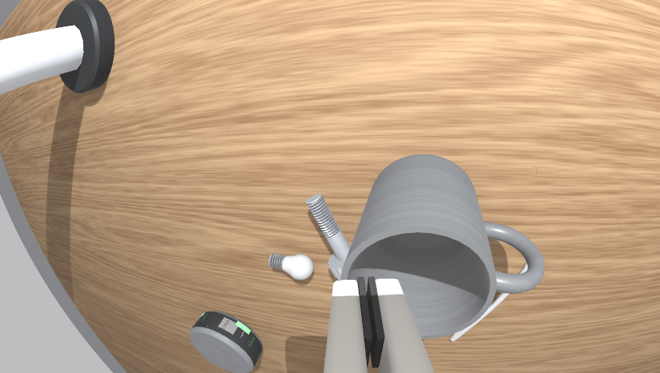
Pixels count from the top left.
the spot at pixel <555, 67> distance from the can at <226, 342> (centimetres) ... 37
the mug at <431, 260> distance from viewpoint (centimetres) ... 20
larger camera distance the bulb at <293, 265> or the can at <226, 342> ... can
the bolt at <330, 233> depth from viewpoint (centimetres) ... 21
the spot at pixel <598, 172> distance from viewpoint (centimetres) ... 15
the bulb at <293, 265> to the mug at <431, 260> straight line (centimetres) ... 10
